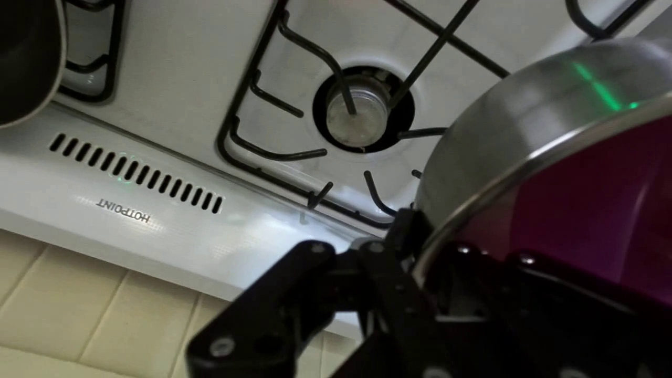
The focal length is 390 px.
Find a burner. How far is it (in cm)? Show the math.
Pixel: (360, 133)
Edge pixels: (313, 109), (414, 109)
Span in the image = 414 - 313 = 101 px
Actual span ≈ 9.8 cm
Distance from the camera = focal length * actual span / span in the image = 390 * 9.8 / 101 = 37.8 cm
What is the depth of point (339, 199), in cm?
45.5
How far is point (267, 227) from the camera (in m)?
0.42
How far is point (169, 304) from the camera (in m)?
0.43
